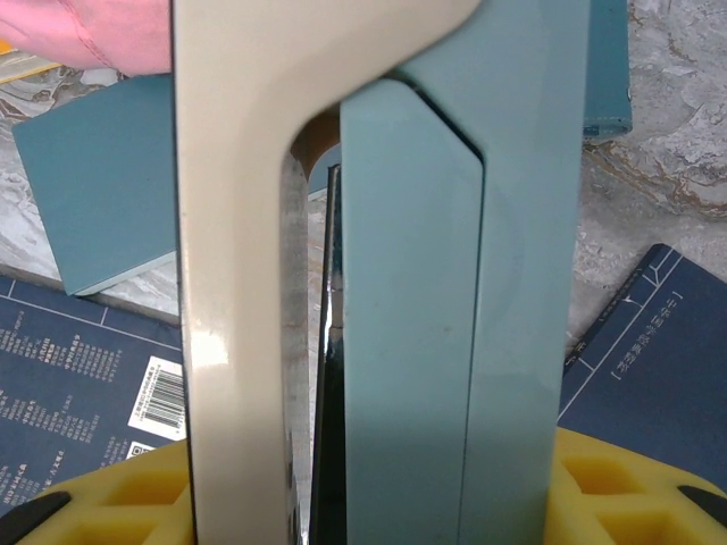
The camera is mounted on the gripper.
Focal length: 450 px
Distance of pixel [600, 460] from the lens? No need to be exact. The depth is 7 cm.
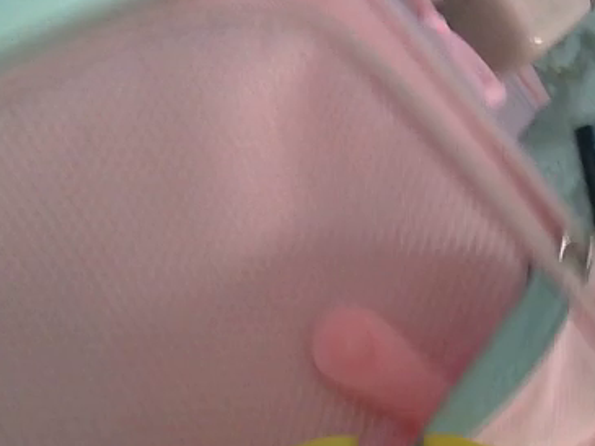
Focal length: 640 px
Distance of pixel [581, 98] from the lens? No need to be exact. The depth is 34 cm.
